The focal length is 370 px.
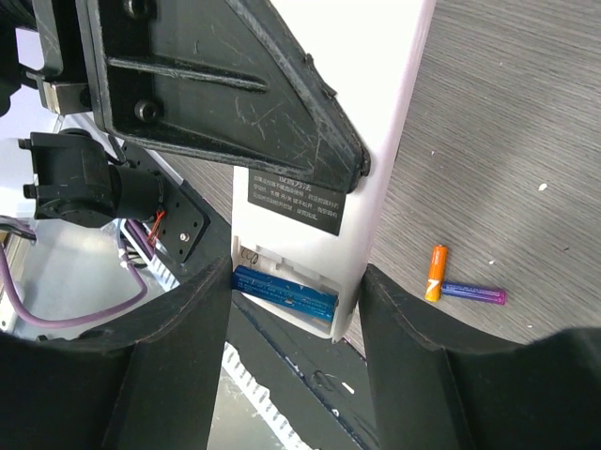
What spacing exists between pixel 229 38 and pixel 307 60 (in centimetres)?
2.2

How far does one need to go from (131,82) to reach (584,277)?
0.277 m

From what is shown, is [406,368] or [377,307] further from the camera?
[377,307]

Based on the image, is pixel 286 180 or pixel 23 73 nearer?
pixel 286 180

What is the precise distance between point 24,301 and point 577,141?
84.1cm

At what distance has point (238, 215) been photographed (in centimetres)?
13.8

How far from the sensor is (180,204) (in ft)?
1.427

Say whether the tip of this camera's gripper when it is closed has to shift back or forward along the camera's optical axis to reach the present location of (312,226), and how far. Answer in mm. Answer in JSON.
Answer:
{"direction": "back", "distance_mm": 27}

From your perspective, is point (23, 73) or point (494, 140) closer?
point (23, 73)

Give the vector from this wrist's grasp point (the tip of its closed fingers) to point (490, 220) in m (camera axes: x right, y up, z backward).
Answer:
(0.140, 0.021, -0.117)

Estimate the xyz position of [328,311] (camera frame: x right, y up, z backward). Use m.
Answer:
(0.009, -0.031, -0.131)

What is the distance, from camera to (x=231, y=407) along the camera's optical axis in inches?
15.37

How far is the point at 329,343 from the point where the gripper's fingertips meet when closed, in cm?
20.7

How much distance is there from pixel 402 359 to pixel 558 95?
252mm

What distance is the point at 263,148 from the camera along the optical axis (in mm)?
108

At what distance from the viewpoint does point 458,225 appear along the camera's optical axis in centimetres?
27.8

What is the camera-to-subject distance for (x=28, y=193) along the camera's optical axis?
32.1 centimetres

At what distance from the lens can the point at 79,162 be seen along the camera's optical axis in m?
0.353

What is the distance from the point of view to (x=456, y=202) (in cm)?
28.0

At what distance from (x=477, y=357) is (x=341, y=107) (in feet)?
0.237

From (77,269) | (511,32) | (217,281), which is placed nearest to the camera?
(217,281)

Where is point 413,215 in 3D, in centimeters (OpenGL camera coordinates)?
(9.0, 0.8, -29.7)

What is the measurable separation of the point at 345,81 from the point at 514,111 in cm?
22.1

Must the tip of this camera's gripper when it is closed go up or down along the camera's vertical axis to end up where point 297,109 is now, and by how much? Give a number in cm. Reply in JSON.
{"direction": "up", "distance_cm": 4.9}

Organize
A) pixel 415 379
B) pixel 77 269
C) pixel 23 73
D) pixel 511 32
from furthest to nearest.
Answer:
pixel 77 269 → pixel 511 32 → pixel 23 73 → pixel 415 379

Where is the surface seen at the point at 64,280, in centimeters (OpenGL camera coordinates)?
(-39.0, -9.2, -59.7)

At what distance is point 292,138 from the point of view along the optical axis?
3.99 inches
